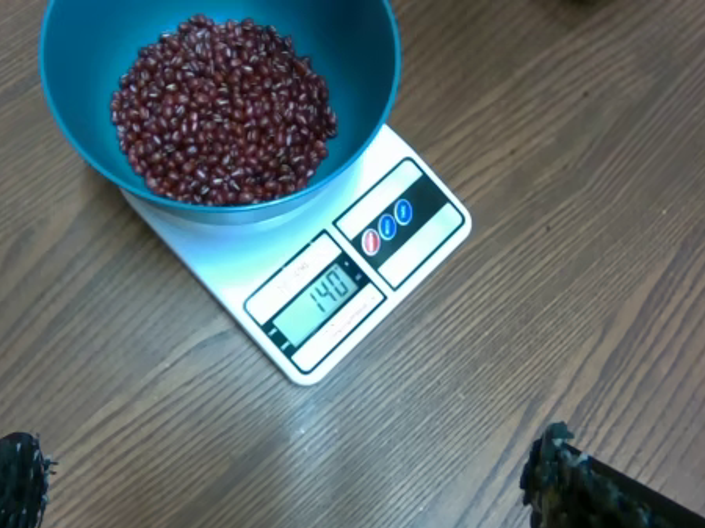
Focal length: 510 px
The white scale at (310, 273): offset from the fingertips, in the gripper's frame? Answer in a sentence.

In the end effector's own frame, reaching the white scale at (310, 273) takes a move of 1.0 centimetres to the right, 5.3 centimetres down and 19.9 centimetres forward.

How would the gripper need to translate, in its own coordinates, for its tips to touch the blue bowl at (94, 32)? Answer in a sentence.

The fingertips need to go 10.4 centimetres to the left, 7.4 centimetres up and 22.3 centimetres forward.

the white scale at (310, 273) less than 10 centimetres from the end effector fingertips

No

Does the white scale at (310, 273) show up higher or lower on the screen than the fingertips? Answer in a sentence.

In the image, the white scale at (310, 273) appears higher than the fingertips.

